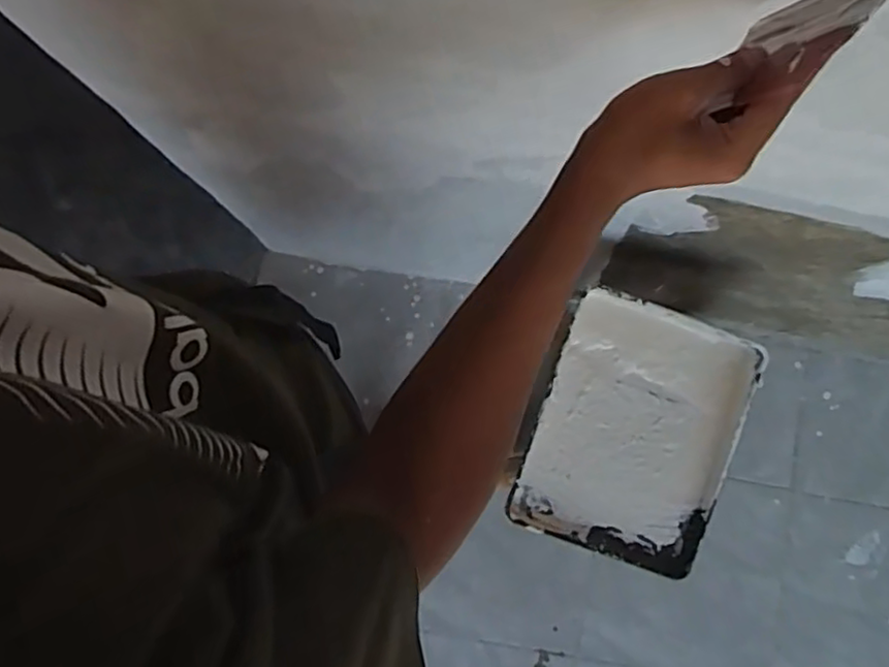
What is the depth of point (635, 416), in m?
0.941
